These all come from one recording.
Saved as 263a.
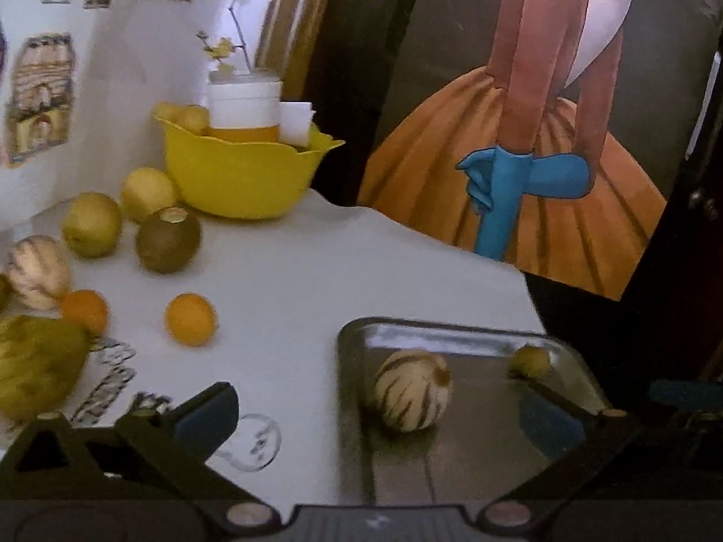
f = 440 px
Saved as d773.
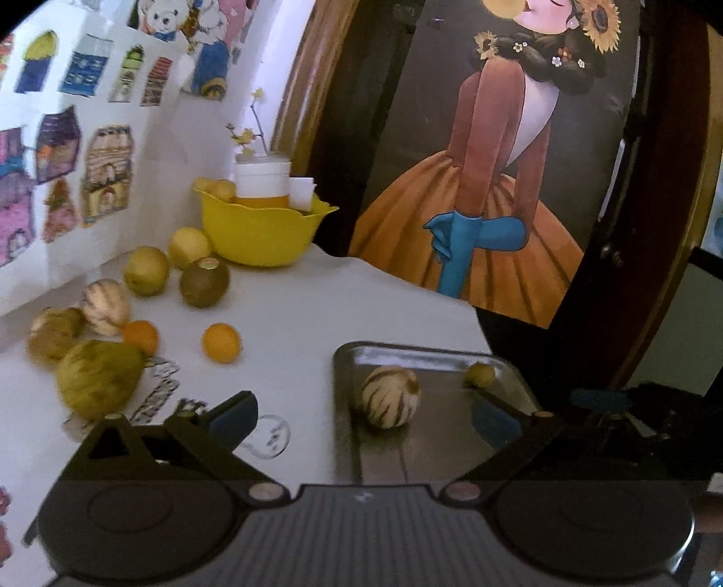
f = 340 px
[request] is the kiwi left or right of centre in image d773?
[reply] left
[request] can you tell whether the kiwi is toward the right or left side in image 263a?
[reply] left
